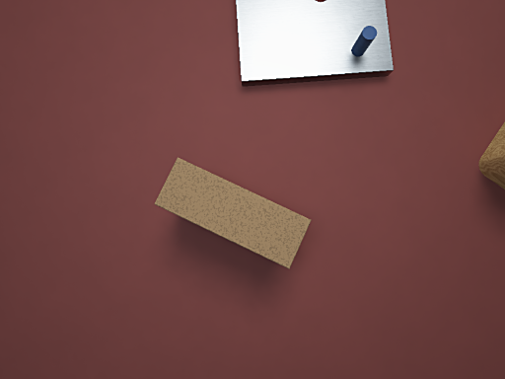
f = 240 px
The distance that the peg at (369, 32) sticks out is 3 cm.
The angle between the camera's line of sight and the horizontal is 85 degrees.
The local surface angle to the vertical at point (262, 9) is 90 degrees.
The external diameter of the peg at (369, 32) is 2 cm.
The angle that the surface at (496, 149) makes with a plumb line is 0 degrees.
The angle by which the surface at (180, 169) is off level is 0 degrees.
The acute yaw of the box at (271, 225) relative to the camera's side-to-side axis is 25 degrees.
